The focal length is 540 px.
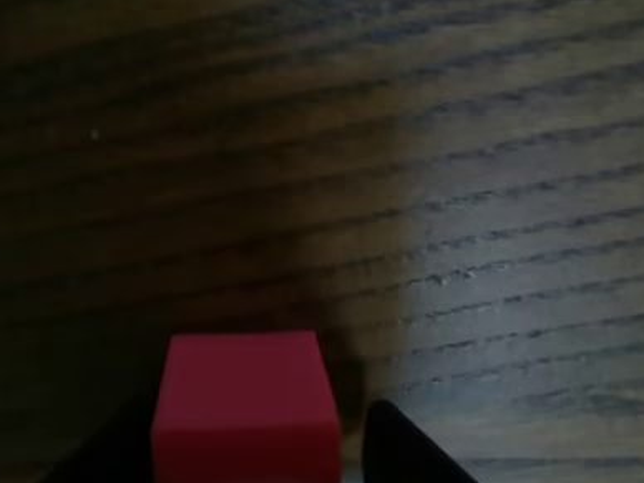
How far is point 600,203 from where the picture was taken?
0.103 meters

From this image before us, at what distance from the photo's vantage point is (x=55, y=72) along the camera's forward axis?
0.259ft

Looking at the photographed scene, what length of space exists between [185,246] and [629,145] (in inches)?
3.11

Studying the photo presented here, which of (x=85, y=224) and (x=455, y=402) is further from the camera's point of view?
(x=455, y=402)

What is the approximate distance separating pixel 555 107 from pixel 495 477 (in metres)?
0.074

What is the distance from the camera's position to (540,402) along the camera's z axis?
113mm

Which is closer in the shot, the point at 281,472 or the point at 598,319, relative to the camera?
the point at 281,472

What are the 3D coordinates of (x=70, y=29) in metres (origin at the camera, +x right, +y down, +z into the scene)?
(-0.038, -0.033, 0.077)

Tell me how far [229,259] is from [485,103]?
0.166 ft

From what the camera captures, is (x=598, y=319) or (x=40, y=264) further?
(x=598, y=319)

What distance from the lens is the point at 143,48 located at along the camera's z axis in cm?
8.0

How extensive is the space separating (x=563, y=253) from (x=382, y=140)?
0.134ft

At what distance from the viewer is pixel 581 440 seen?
11.7 cm

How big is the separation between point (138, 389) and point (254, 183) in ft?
0.144

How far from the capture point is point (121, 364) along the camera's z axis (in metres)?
0.094

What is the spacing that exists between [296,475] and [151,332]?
0.036 metres

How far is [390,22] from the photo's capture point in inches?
3.42

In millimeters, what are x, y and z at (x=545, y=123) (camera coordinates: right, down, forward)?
(38, -20, 96)

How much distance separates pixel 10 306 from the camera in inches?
3.46

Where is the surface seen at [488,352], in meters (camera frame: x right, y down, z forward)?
(0.031, 0.021, 0.108)

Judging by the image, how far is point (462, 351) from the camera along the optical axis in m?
0.106
